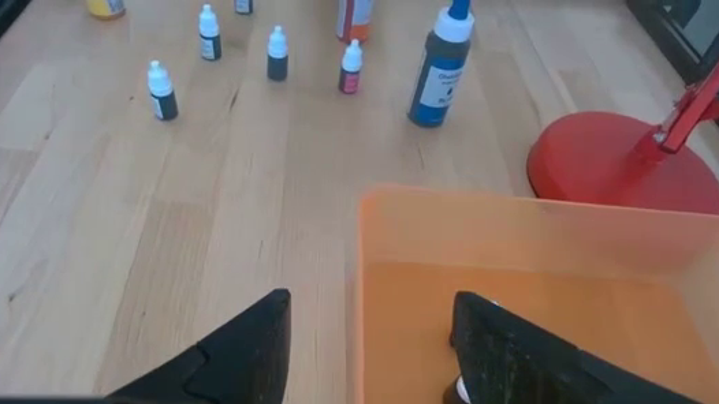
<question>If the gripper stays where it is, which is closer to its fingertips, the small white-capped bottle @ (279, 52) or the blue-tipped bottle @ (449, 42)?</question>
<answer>the blue-tipped bottle</answer>
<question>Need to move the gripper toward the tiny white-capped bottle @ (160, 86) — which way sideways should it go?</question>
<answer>left</answer>
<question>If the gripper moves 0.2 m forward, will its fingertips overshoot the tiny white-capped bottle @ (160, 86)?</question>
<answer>no</answer>
